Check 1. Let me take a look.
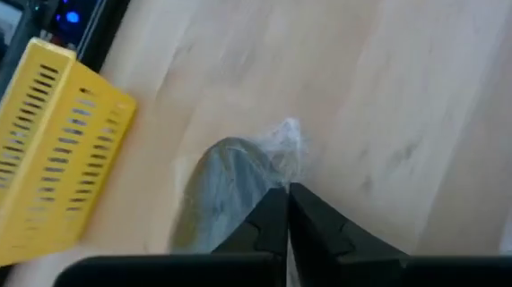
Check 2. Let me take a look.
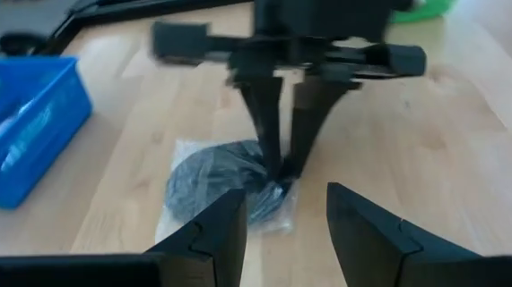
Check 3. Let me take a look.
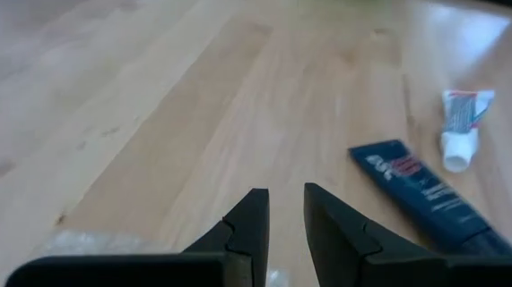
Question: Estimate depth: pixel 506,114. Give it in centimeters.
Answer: 27.0cm

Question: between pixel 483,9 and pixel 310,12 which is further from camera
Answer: Pixel 483,9

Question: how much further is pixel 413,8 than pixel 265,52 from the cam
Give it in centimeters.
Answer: 13.7cm

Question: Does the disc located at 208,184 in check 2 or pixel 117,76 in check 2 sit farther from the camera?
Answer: Pixel 117,76 in check 2

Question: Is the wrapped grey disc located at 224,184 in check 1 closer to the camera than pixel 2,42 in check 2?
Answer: Yes

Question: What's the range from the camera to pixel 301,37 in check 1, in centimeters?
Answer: 15.7cm

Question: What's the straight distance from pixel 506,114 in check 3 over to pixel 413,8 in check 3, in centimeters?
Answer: 22.6cm

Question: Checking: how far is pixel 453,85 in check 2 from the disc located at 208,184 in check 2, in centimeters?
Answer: 23.0cm

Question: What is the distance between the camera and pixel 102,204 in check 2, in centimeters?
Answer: 23.3cm

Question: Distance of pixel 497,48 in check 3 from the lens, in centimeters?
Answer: 36.7cm

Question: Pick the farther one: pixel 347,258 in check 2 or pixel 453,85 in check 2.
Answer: Pixel 453,85 in check 2

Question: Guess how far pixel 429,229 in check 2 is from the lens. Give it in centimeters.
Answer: 17.9cm

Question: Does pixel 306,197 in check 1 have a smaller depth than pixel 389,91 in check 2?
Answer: Yes

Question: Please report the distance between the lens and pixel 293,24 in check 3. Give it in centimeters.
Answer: 32.9cm

